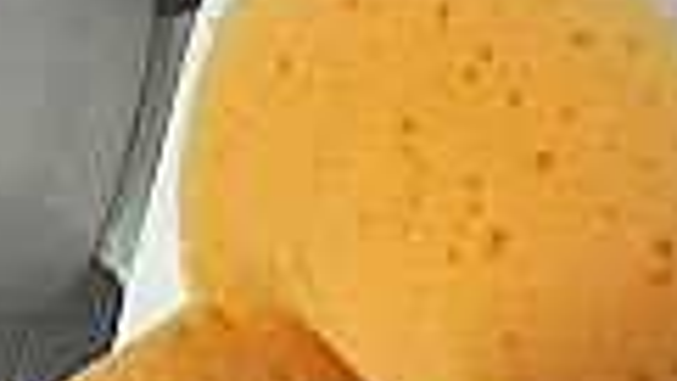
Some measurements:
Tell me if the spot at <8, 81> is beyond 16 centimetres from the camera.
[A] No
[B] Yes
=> B
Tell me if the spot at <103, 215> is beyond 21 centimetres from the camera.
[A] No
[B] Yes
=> B
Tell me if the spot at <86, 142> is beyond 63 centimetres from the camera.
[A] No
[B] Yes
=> A
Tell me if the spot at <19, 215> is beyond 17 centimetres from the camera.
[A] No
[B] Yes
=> B
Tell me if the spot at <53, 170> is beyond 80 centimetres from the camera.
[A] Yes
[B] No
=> B
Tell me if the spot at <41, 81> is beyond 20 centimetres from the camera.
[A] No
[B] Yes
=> B
